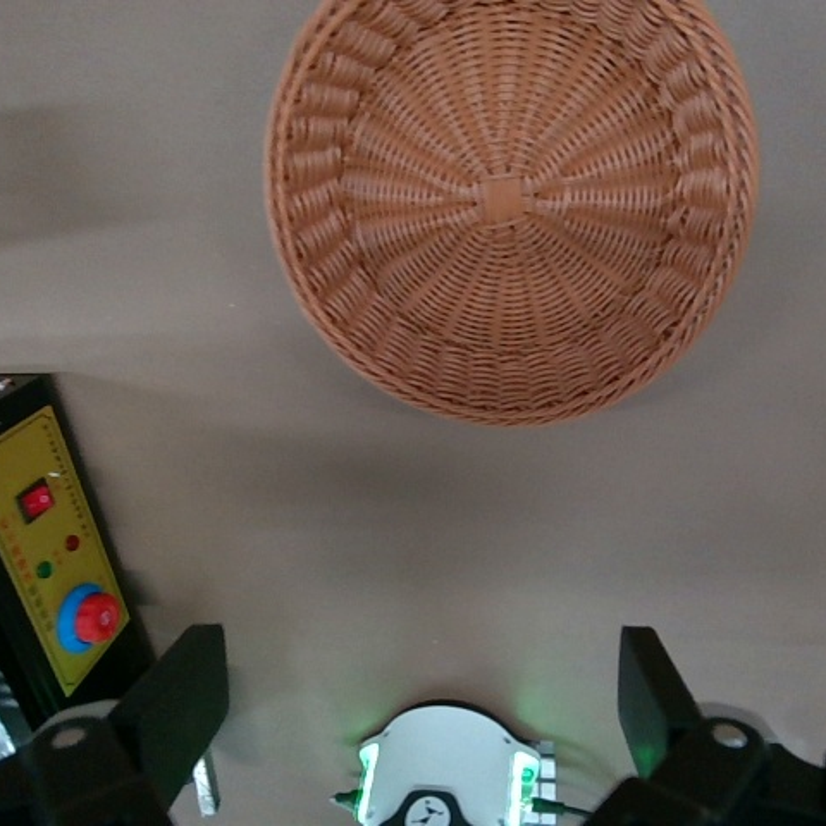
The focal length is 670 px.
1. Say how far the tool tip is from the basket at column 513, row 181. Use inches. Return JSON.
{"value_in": 13.5}
